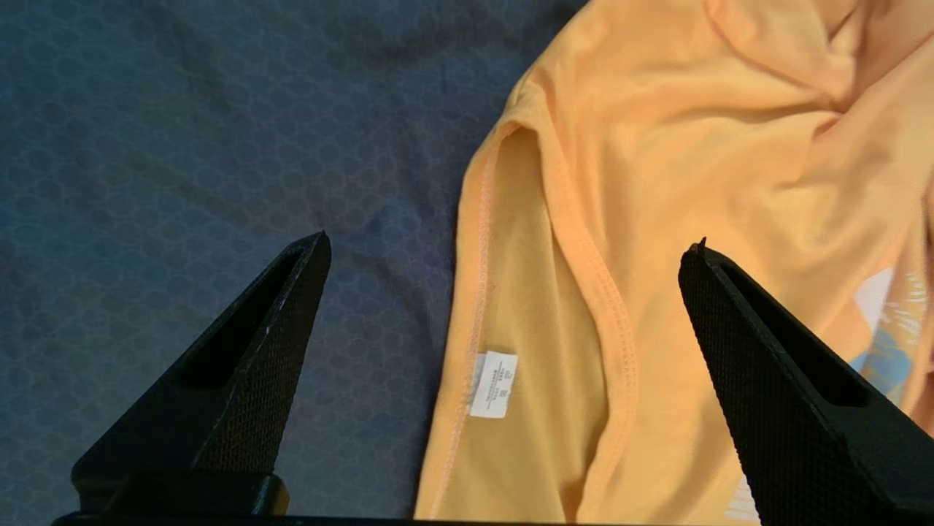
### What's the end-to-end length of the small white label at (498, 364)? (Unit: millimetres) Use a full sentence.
At full length, the small white label at (498, 364) measures close to 23 mm.

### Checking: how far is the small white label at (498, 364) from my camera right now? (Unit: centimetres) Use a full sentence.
In camera coordinates, the small white label at (498, 364) has a depth of 16.7 cm.

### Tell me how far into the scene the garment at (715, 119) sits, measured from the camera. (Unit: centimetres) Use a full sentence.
The estimated depth of the garment at (715, 119) from the camera is 18.9 cm.

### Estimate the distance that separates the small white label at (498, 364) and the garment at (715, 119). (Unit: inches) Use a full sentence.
The vector from the small white label at (498, 364) to the garment at (715, 119) has a length of 5.1 in.

